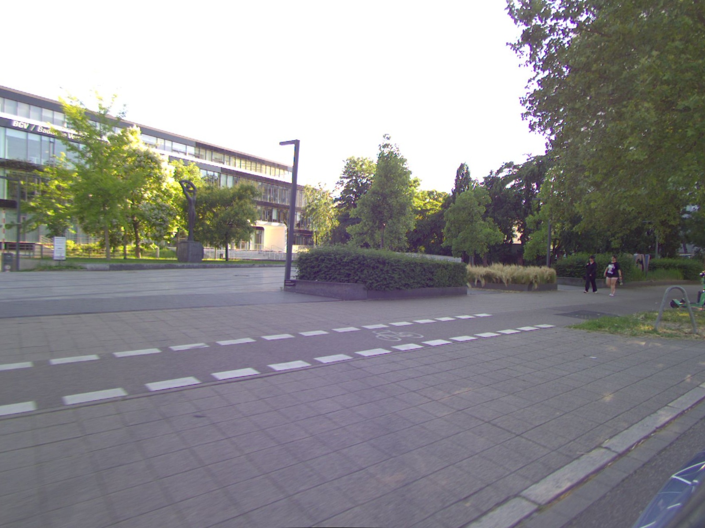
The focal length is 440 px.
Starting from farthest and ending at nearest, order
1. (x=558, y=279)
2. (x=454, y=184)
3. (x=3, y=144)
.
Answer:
1. (x=454, y=184)
2. (x=3, y=144)
3. (x=558, y=279)

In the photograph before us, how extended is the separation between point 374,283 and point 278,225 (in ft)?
159

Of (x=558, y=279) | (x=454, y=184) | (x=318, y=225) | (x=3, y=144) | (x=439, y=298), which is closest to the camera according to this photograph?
(x=439, y=298)

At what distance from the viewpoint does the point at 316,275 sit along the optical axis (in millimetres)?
13443

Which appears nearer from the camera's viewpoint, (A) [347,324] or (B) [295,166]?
(A) [347,324]

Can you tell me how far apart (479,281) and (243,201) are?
1686cm

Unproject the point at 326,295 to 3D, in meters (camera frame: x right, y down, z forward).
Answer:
(-0.75, 0.85, 12.43)

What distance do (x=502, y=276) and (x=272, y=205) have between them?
187ft

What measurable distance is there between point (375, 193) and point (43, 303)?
14.9 meters

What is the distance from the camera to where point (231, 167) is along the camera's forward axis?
63.6 metres

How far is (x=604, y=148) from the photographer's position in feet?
45.3

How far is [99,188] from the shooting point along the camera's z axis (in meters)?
20.2

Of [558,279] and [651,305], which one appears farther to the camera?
[558,279]

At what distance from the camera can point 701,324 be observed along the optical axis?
9.81 m

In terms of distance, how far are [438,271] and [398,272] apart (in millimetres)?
1944

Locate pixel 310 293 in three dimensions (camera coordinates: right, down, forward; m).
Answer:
(-1.20, 0.82, 12.48)

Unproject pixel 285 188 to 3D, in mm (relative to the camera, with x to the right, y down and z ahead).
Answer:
(-11331, -12327, 73246)

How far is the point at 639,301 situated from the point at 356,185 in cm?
4492

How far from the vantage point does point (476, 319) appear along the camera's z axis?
933cm

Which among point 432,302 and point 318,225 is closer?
point 432,302

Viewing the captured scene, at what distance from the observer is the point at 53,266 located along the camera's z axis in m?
18.2

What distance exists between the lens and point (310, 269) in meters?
13.4

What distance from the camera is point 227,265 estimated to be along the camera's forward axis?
25.7 meters
